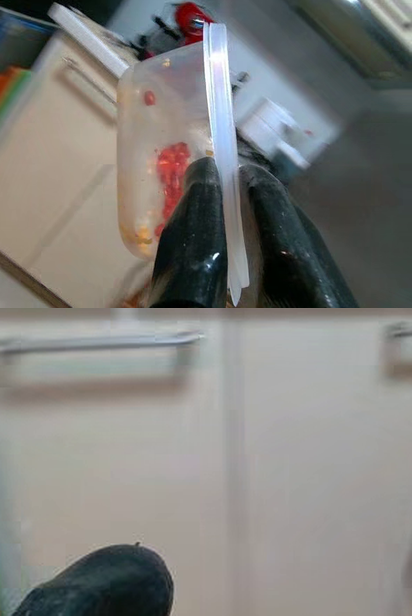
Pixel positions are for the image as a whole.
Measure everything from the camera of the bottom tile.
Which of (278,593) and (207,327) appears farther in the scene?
(278,593)

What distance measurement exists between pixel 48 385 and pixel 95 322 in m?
0.087

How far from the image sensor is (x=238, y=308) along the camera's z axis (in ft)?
2.152

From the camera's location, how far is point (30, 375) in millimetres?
656

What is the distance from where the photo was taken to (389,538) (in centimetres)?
79.2

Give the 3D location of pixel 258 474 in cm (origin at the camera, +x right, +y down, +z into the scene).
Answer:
(7.0, 1.7, 73.6)

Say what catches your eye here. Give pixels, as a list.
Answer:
- cabinet doors [193, 495]

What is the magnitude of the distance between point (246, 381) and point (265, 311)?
0.083 metres

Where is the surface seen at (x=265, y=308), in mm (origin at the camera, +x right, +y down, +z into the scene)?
(70, -173, 658)

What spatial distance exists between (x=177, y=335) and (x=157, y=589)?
23.18 inches

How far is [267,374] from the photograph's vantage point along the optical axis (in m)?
0.688

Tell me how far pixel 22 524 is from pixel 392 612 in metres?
0.551

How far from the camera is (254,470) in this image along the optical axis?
2.404 feet

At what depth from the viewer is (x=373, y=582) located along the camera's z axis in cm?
82.0

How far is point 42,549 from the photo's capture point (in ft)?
2.424

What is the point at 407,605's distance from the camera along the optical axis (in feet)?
2.768
